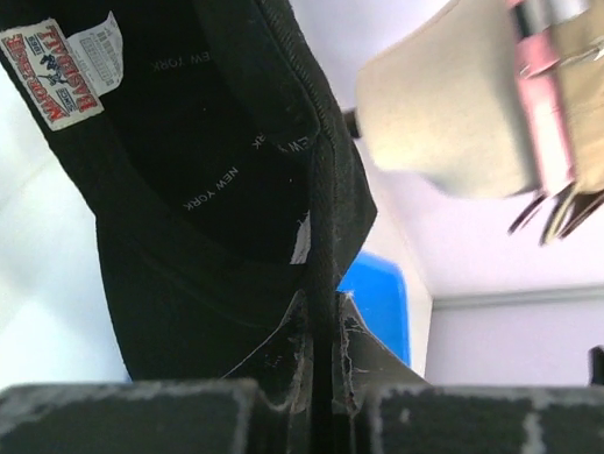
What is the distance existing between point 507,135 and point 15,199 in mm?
353

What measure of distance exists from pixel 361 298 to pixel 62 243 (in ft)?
1.347

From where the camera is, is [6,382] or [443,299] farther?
[443,299]

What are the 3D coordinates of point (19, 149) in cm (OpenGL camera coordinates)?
(-20.9, 5.7, -35.0)

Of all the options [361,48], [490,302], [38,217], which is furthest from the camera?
[490,302]

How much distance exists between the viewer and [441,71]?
0.312 m

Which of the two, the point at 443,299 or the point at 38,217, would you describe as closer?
the point at 38,217

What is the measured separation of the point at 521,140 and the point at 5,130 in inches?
14.48

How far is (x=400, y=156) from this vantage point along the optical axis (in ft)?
1.219

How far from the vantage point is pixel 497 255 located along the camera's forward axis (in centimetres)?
104.6

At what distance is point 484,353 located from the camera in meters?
1.067

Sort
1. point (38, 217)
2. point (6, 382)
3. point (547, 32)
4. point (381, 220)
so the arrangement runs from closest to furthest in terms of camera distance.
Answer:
point (547, 32) → point (6, 382) → point (38, 217) → point (381, 220)

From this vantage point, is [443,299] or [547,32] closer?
[547,32]

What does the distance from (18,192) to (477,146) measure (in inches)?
13.32

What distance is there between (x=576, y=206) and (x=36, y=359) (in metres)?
0.419

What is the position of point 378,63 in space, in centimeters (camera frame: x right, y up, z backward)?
(6.1, 12.9, -36.0)

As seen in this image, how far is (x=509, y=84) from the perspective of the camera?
0.280 m

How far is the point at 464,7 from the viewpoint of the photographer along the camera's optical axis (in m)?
0.289

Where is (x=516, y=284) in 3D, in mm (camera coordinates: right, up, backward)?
(540, -145, -1101)

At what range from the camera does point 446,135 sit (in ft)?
1.102

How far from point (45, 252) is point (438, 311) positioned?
3.485 feet

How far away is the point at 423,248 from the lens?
1.098 metres

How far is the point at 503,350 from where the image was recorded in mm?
1049
